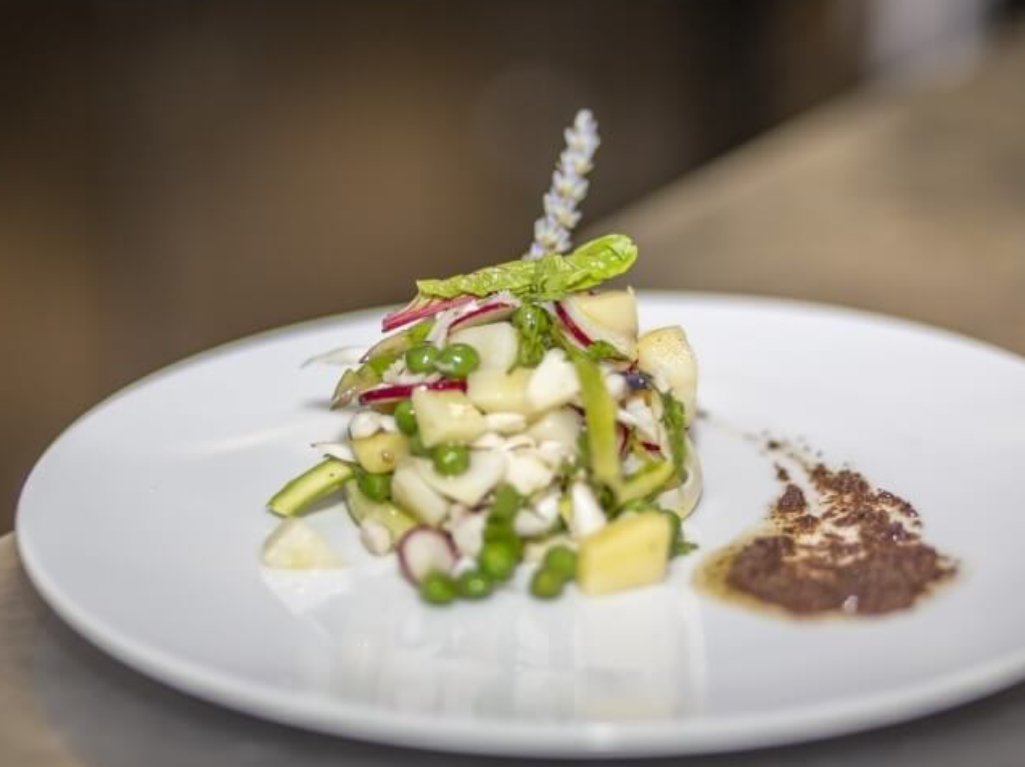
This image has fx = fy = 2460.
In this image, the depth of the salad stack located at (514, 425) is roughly 566 millimetres.
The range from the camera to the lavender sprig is 604 millimetres.
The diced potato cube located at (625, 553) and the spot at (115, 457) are 136 millimetres apart.
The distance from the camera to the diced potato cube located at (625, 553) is 537 millimetres.
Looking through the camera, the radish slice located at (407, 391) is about 582 millimetres away.
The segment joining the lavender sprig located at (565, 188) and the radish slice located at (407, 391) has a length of 66 millimetres.
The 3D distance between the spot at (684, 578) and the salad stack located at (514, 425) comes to 55 millimetres.
